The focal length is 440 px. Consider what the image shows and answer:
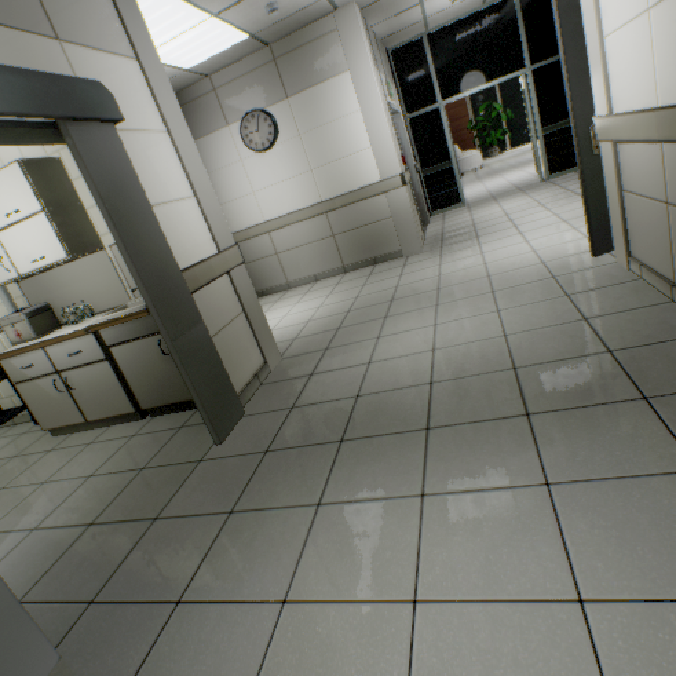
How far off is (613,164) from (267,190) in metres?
4.76

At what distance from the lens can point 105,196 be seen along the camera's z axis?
247 cm

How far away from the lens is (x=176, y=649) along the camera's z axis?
162cm

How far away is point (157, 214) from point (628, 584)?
10.2 feet

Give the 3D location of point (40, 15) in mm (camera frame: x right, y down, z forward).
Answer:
(-1670, -1807, 2405)

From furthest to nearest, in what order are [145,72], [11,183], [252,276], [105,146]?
1. [252,276]
2. [11,183]
3. [145,72]
4. [105,146]

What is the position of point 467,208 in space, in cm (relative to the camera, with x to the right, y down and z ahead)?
(256, -258, 884)

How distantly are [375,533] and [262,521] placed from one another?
60 cm

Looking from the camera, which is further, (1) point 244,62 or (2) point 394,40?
(2) point 394,40

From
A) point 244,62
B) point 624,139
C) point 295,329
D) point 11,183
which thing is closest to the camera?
point 624,139

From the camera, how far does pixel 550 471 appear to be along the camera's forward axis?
1838 mm

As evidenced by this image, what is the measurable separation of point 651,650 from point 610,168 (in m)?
3.18

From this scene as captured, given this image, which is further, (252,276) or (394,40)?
(394,40)

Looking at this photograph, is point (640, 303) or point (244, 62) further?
point (244, 62)

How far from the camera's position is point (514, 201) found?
781 cm

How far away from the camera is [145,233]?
8.92ft

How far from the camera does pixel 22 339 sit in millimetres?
4012

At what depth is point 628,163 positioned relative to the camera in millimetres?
3020

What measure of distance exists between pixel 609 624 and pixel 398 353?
2.30 meters

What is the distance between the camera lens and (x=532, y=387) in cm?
243

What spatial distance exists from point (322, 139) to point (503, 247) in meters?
2.95

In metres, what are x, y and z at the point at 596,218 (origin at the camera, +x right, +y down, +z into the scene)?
(2.16, -1.00, 3.75)

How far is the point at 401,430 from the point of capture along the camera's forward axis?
8.06 ft
